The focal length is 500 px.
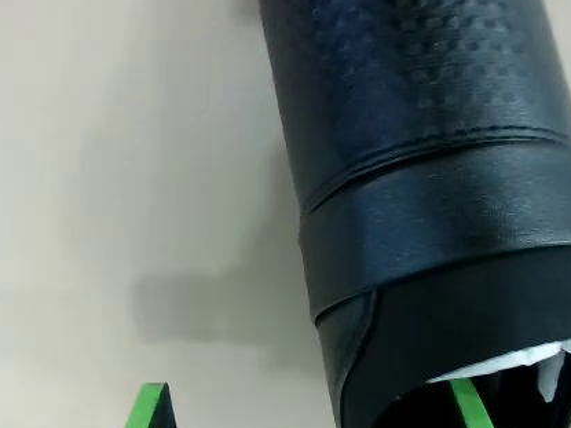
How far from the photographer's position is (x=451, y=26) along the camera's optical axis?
0.102 m

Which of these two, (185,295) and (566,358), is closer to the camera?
(566,358)

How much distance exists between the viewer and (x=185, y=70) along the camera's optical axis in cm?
16.3

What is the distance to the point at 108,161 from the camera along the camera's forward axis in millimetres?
174

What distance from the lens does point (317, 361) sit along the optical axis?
0.202m

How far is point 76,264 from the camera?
18.7cm

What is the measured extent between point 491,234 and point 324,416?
151 millimetres

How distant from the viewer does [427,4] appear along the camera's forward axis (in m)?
0.103

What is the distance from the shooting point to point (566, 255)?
0.091 metres

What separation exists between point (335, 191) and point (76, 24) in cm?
11.4

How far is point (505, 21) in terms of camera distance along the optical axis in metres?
0.105

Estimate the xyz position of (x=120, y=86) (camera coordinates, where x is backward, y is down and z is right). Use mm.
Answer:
(-165, -45, -58)

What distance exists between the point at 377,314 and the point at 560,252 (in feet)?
0.132

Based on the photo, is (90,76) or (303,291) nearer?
(90,76)

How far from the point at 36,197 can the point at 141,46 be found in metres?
0.071

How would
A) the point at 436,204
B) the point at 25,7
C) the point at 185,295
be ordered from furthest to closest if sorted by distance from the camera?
the point at 185,295 > the point at 25,7 > the point at 436,204

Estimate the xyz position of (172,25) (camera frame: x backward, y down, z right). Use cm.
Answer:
(-15.8, -6.4, -3.8)

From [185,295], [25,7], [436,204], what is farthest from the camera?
[185,295]

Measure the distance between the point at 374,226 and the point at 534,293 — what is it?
3.5 cm

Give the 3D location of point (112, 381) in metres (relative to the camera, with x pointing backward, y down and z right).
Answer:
(-0.207, 0.074, -0.078)

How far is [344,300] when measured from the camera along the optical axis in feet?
0.351

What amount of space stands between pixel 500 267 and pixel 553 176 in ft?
0.081

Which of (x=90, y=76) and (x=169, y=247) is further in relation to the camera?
(x=169, y=247)
